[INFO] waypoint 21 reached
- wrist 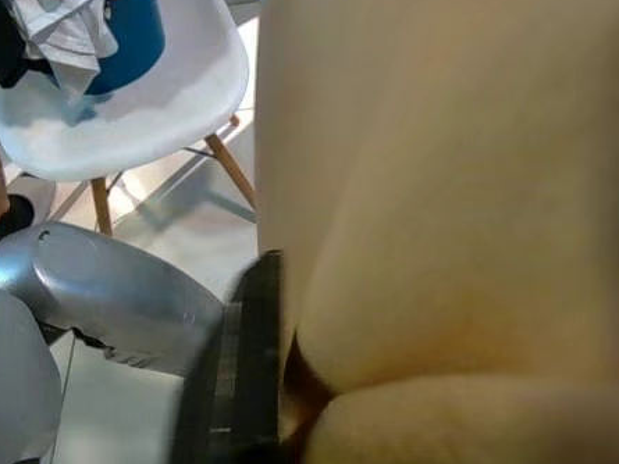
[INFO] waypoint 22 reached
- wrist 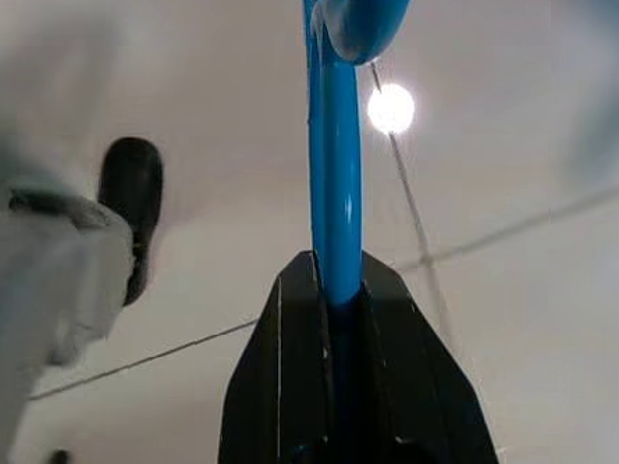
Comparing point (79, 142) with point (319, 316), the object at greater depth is point (79, 142).
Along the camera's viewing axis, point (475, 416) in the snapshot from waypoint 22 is 0.07 metres out.
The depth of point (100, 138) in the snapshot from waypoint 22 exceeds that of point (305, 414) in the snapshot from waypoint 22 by 0.54 metres.
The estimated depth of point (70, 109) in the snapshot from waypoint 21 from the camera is 0.78 metres.
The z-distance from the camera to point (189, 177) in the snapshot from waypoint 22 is 0.64 metres.
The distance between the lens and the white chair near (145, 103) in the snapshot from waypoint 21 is 0.77 metres.
